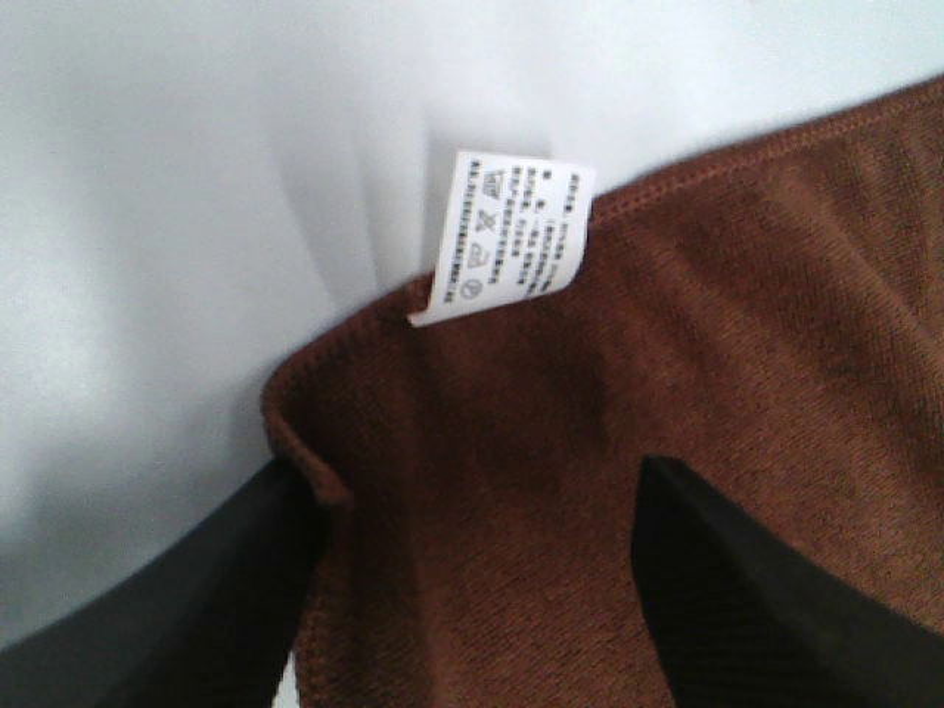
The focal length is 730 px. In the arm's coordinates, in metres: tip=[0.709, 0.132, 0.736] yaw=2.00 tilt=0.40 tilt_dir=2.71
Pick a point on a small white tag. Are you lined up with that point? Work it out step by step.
Small white tag: pixel (505, 238)
Where the gripper would land: (453, 496)
Gap right in the picture ≈ 0.003 m
Gap up in the picture ≈ 0.046 m
Picture right, in the arm's axes = (cos(yaw), sin(yaw)) = (cos(2.00), sin(2.00)) = (-0.416, 0.909)
Picture up, in the arm's axes = (-sin(yaw), cos(yaw)) = (-0.909, -0.416)
Move = gap right × picture right + gap up × picture up = 0.003 × (-0.416, 0.909) + 0.046 × (-0.909, -0.416) = (-0.043, -0.016) m
New position = tip + move = (0.709, 0.132) + (-0.043, -0.016) = (0.666, 0.116) m
Distance to move = √((-0.043)² + (-0.016)²) = 0.046 m
Lined up (within 0.02 m)? 0.046 ≥ 0.02, so no
